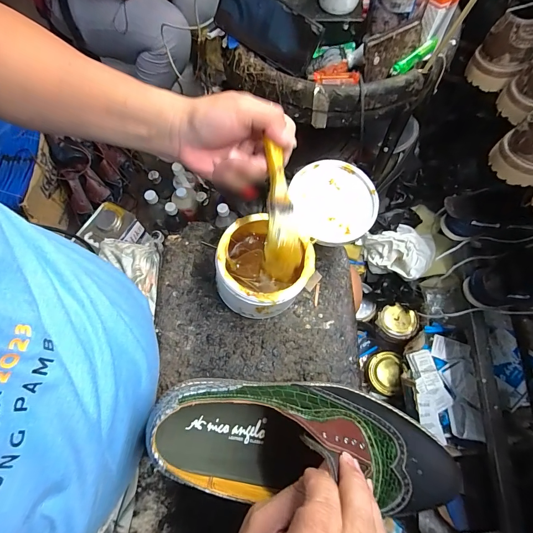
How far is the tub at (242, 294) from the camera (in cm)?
37.8
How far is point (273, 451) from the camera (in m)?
0.226
